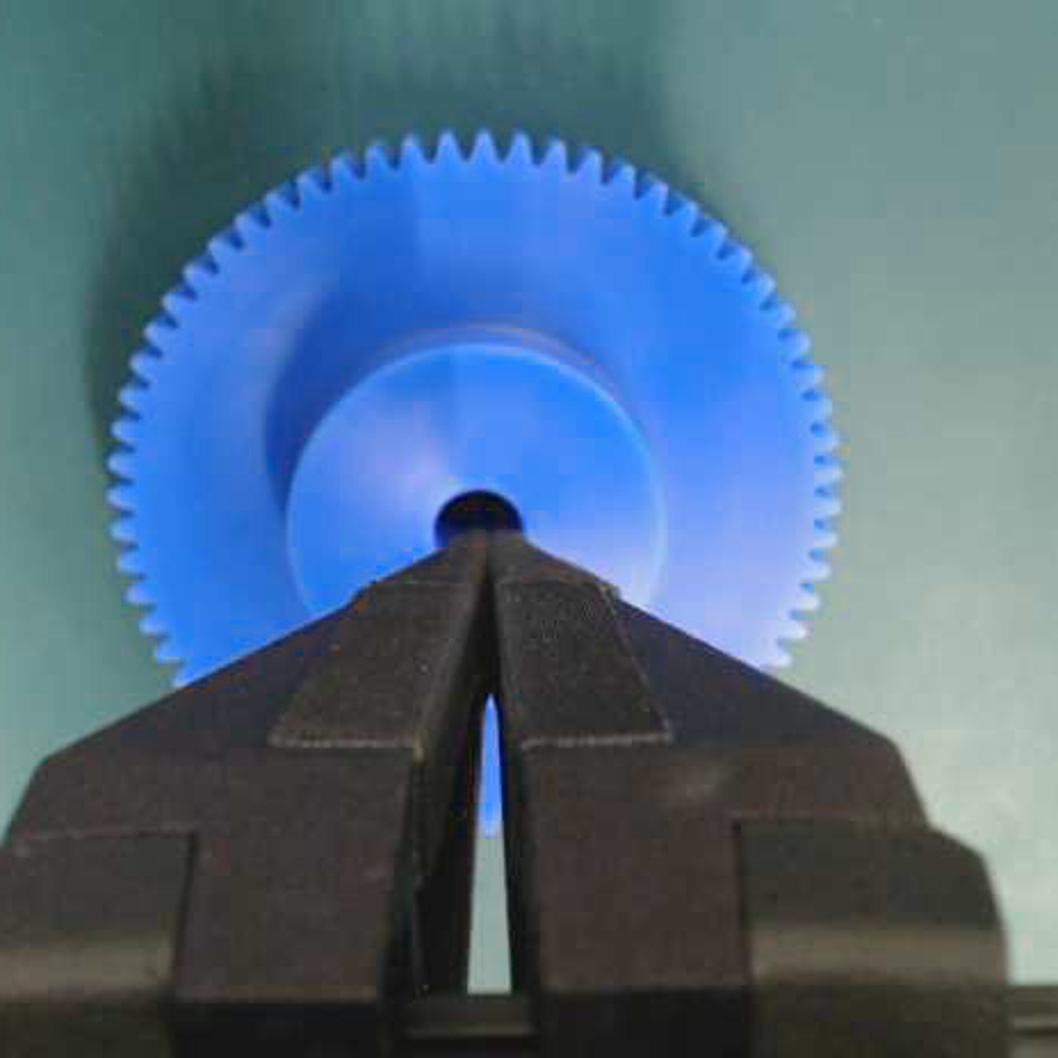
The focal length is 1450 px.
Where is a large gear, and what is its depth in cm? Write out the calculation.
Location: (418, 329)
Edge pixels: (123, 414), (821, 392)
Size in the image = √((821 - 123)² + (414 - 392)²) = 698 px
Physical size ≈ 9.8 cm
Distance = focal length × physical size / size in the image = 1450 × 9.8 / 698 = 20.4 cm
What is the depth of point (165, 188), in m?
0.204
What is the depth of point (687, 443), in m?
0.200
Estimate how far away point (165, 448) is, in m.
0.201
